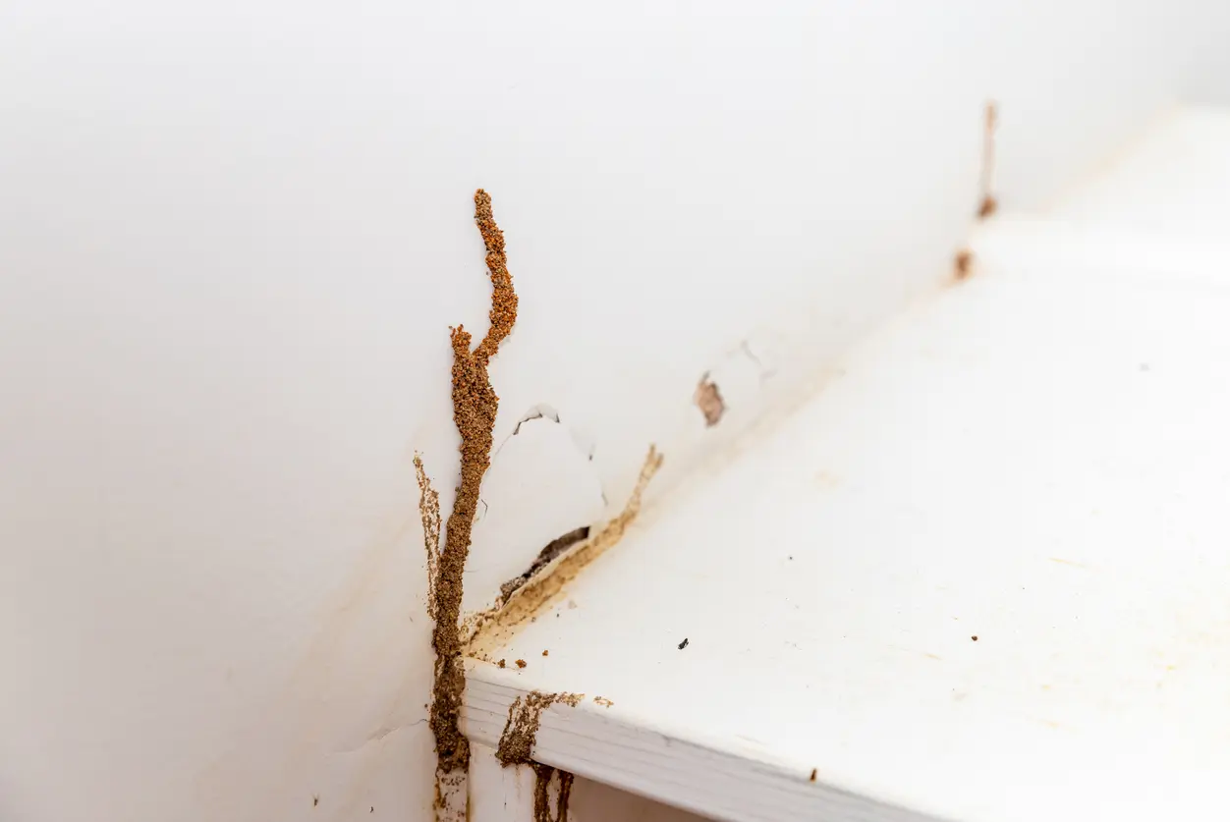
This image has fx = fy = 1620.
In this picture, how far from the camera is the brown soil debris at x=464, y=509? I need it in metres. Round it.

About 0.39 metres

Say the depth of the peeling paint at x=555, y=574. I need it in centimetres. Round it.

About 43 centimetres

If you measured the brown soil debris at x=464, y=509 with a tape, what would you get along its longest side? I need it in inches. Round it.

About 6 inches

